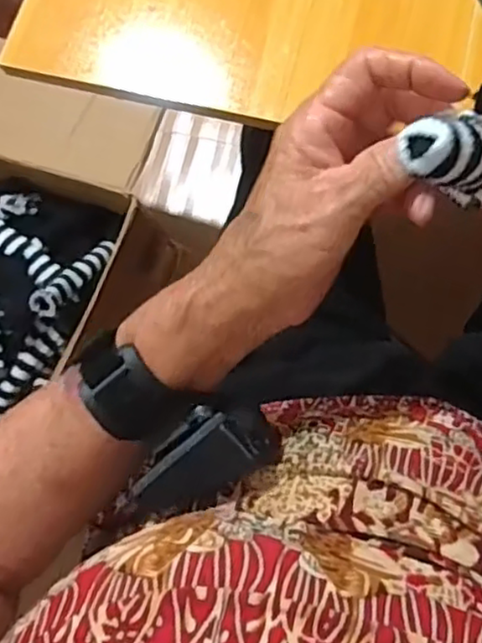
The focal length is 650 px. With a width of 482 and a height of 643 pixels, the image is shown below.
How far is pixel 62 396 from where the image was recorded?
12.62 inches

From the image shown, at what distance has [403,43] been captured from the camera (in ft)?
1.271

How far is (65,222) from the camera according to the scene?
715 mm

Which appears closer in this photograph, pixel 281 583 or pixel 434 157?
pixel 434 157

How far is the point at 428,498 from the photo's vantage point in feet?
0.957

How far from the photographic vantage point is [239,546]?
26.7cm

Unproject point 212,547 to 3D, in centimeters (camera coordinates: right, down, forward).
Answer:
(-0.9, 8.5, 26.8)

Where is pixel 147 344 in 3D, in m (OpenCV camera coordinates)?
(-0.040, 0.008, 0.299)

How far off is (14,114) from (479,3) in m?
0.512

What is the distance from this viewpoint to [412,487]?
29.4cm

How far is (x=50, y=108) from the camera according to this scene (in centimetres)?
70.8

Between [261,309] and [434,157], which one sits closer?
[434,157]

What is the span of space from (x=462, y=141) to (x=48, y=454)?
0.755ft

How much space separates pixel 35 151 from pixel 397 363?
0.471 m

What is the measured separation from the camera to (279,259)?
0.266m

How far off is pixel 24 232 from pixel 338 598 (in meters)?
0.558

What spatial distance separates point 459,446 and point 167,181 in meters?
0.445

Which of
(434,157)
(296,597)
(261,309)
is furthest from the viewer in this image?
(261,309)

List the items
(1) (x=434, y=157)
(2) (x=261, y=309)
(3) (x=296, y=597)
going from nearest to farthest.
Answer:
1. (1) (x=434, y=157)
2. (3) (x=296, y=597)
3. (2) (x=261, y=309)

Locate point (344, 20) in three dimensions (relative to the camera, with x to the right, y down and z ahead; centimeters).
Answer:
(6.7, -19.8, 39.6)

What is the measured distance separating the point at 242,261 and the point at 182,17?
0.232 metres

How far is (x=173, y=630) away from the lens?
239 millimetres
